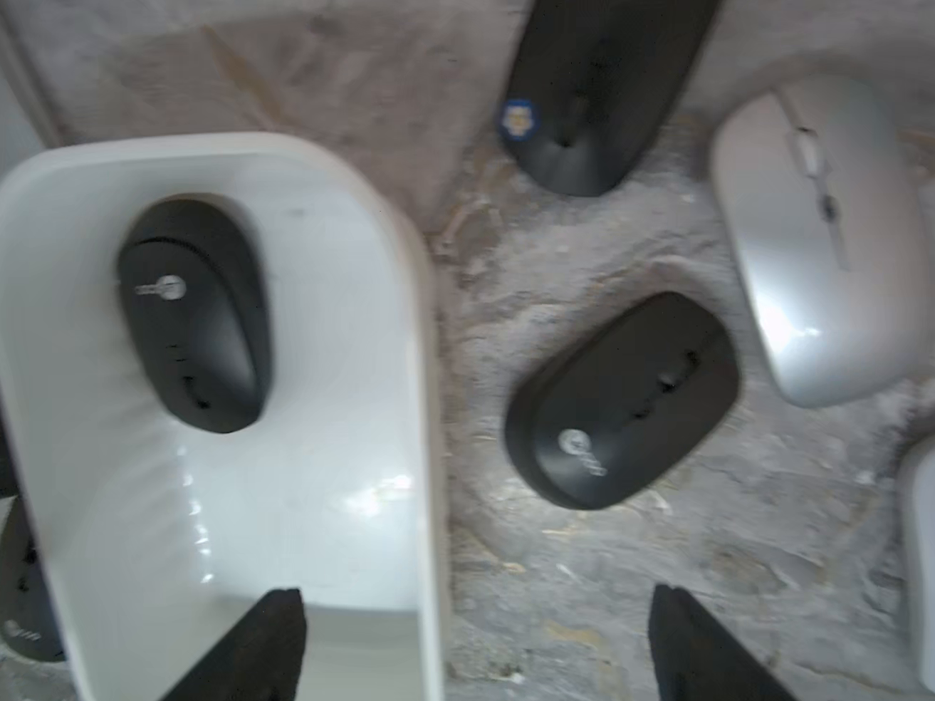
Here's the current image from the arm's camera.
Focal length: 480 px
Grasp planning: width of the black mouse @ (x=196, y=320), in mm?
Approximately 61 mm.

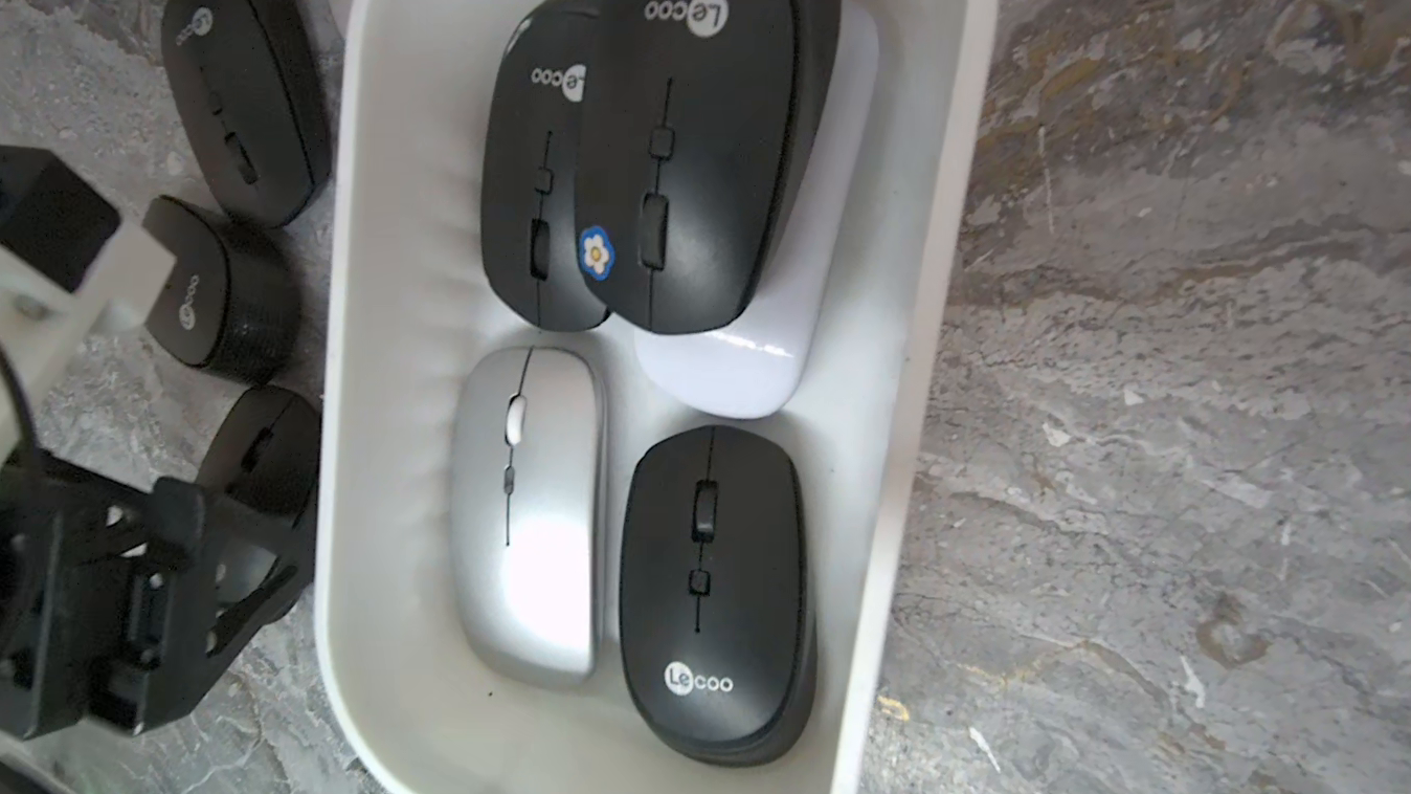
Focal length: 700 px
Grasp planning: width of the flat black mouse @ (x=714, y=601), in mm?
Approximately 56 mm.

